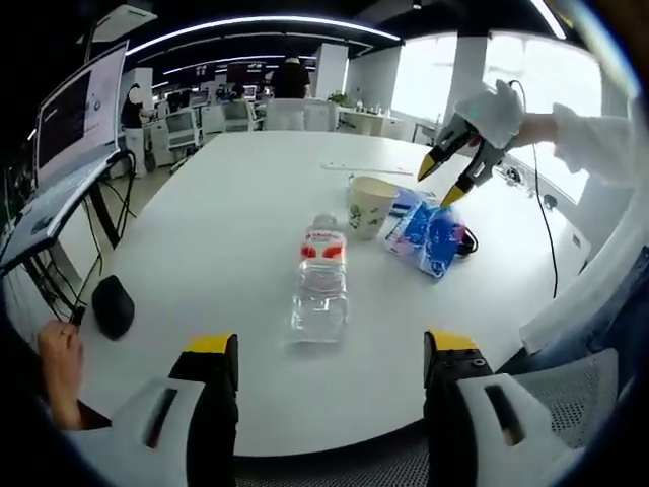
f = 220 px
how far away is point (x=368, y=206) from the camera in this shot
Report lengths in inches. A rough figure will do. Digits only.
12
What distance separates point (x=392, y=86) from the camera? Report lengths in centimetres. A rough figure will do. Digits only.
360
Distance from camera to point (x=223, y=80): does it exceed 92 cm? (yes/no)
Yes.
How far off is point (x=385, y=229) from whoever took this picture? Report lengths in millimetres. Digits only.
362
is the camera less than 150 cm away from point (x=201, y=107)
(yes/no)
No.
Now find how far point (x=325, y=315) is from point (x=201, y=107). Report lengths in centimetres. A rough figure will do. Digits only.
371
